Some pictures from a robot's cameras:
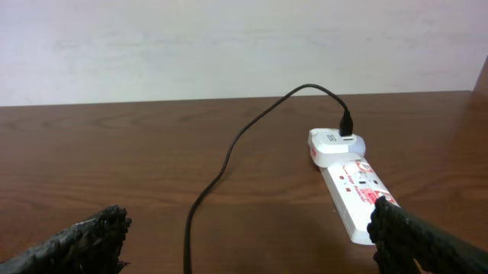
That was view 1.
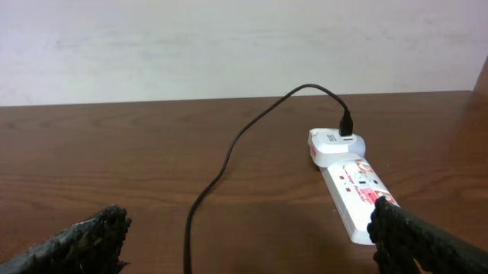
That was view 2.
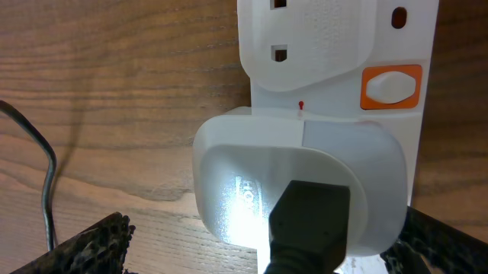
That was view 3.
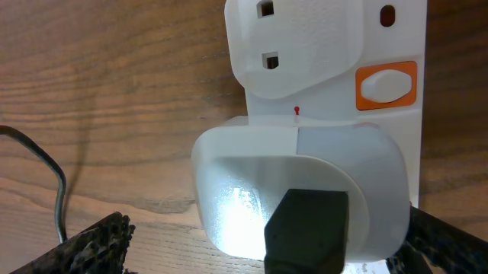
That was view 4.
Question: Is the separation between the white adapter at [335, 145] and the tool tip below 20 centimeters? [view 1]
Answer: No.

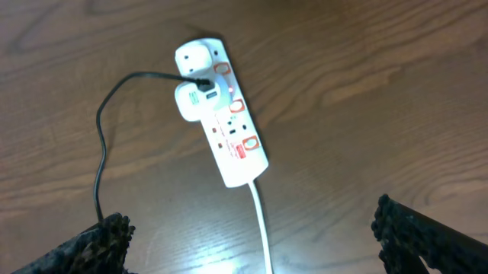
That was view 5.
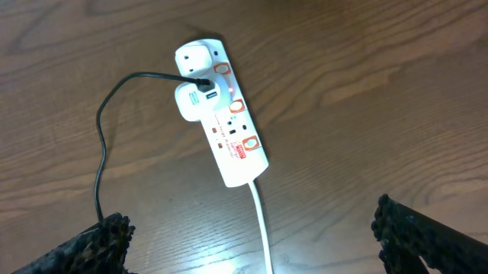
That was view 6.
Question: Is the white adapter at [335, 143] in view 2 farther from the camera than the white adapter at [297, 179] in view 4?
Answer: Yes.

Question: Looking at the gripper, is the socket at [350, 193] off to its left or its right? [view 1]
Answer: right

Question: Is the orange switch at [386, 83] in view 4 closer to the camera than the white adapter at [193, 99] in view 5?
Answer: Yes.

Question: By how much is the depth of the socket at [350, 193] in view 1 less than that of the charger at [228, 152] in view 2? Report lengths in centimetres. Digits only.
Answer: 10.9

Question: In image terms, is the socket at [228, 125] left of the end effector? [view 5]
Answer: Yes.

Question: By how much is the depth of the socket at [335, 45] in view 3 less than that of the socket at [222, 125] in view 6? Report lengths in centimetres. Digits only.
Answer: 24.9

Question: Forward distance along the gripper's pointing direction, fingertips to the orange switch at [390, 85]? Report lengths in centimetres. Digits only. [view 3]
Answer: 1.5

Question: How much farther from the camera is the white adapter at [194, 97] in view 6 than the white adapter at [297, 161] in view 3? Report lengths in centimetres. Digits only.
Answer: 23.3

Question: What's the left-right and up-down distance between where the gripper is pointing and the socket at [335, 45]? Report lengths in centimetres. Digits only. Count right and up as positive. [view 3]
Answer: 3.2, 6.4

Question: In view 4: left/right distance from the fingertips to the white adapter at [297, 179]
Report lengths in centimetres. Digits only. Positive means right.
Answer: 1.6

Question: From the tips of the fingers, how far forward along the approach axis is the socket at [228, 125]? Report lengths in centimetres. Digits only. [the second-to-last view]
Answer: 23.7

